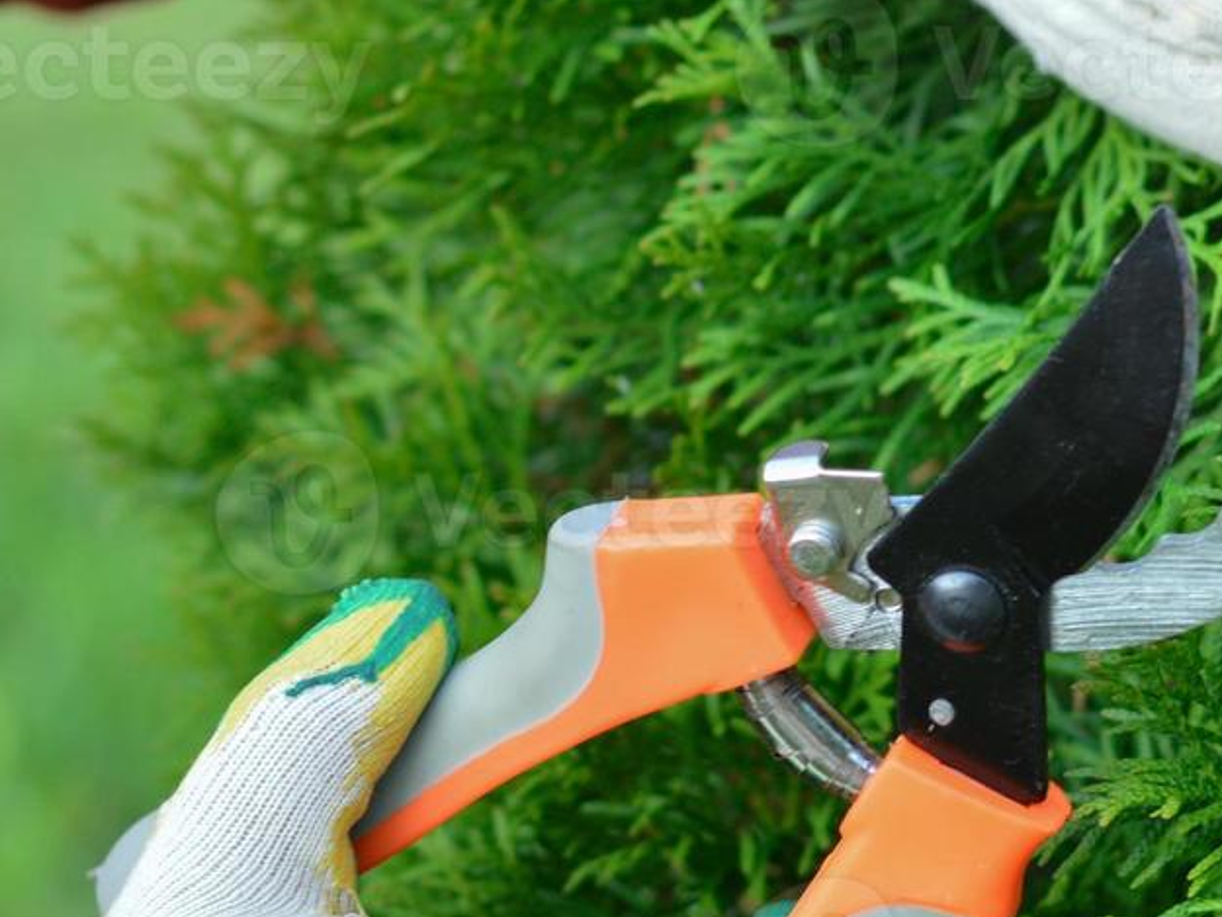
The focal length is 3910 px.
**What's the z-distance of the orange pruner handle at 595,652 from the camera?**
58.0 cm

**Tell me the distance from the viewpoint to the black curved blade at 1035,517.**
56.0 cm

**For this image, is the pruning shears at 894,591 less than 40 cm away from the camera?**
no

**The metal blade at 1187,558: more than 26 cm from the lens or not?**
yes

